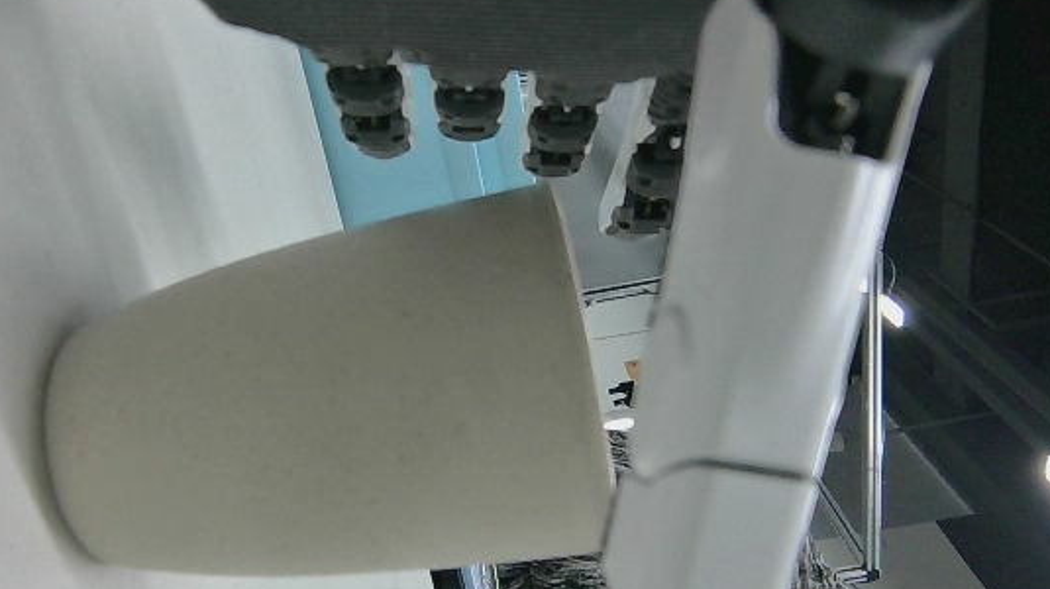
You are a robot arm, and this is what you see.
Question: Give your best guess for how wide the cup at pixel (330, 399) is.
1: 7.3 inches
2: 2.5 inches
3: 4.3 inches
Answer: 2: 2.5 inches

